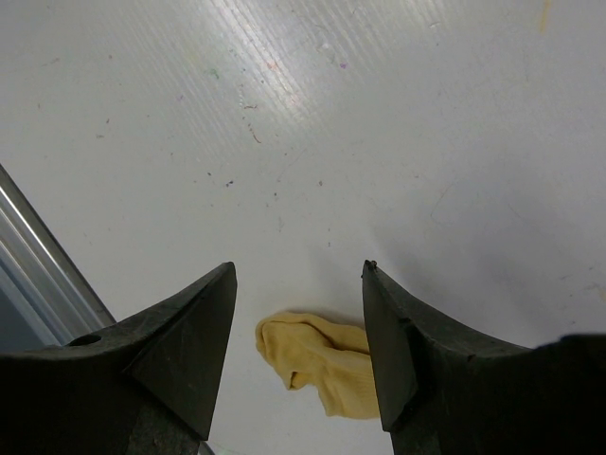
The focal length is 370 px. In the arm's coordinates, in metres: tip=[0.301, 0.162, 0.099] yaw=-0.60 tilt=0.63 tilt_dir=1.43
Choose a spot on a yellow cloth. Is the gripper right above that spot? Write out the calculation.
Yellow cloth: pixel (310, 350)
Where the gripper would land: (348, 212)
Gap right in the picture ~ -0.019 m
Gap up in the picture ~ -0.093 m
Picture right, in the arm's axes = (cos(yaw), sin(yaw)) = (cos(-0.60), sin(-0.60)) = (0.825, -0.565)
Picture up, in the arm's axes = (-sin(yaw), cos(yaw)) = (0.565, 0.825)
Move = gap right * picture right + gap up * picture up = -0.019 * (0.825, -0.565) + (-0.093) * (0.565, 0.825) = (-0.068, -0.066) m
Goal = tip + move = (0.301, 0.162) + (-0.068, -0.066) = (0.233, 0.096) m
Distance to move = sqrt((-0.068)**2 + (-0.066)**2) = 0.095 m
Lined up (within 0.02 m)? 0.095 >= 0.02, so no
